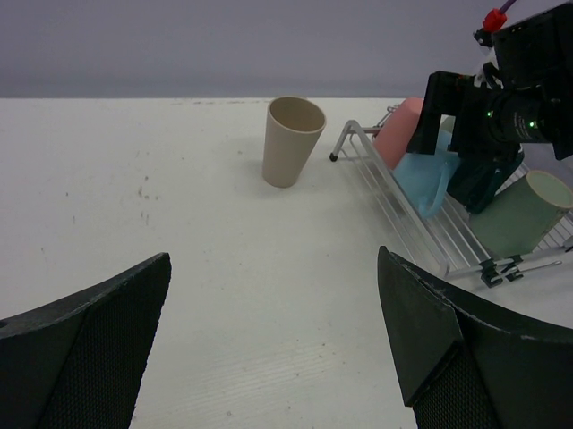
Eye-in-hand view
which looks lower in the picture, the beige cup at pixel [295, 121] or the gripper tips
The gripper tips.

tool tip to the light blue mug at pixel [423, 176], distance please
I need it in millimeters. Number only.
427

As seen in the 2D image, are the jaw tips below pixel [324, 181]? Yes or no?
Yes.

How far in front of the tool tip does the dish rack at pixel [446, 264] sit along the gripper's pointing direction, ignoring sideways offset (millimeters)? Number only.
165

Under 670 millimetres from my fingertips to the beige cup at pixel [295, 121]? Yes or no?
Yes.

